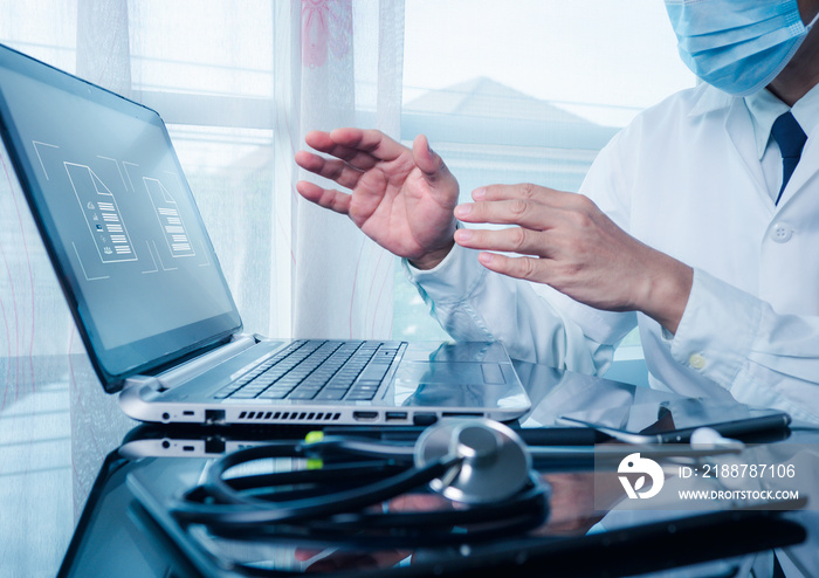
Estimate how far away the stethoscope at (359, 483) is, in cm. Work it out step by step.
Edge pixels: (169, 512), (531, 464)
Physical size ~ 16.7 cm
Size in pixels = sqrt((531 - 169)**2 + (512 - 464)**2) = 365 px
Focal length ~ 550 px
Depth = focal length * physical size / size in pixels = 550 * 16.7 / 365 = 25.2 cm
